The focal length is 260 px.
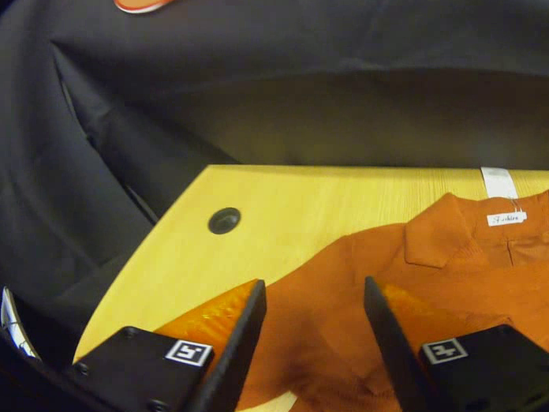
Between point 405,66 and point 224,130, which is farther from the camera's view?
point 224,130

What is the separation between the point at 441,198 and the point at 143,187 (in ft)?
1.733

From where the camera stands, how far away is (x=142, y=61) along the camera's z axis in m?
0.247

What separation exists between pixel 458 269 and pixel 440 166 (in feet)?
0.644

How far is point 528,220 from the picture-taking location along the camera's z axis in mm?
188

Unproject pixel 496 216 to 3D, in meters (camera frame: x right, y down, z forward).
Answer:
(0.262, 0.023, 0.216)

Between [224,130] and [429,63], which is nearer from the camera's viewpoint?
[429,63]

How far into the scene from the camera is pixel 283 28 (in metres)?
0.192

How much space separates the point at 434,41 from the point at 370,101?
10.9 cm

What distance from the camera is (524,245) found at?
0.173m

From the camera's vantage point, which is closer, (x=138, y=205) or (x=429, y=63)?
(x=429, y=63)

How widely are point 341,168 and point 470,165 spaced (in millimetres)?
204

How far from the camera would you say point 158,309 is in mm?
289

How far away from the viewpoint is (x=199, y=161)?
44.9 centimetres

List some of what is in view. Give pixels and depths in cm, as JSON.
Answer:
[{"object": "orange collared garment", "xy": [503, 286], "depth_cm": 15.3}, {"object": "wooden table", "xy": [298, 207], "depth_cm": 34.9}]

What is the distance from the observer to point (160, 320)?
27.6cm

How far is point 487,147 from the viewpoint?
9.44 inches

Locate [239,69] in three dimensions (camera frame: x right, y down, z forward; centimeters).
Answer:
(-4.7, -17.7, 25.2)
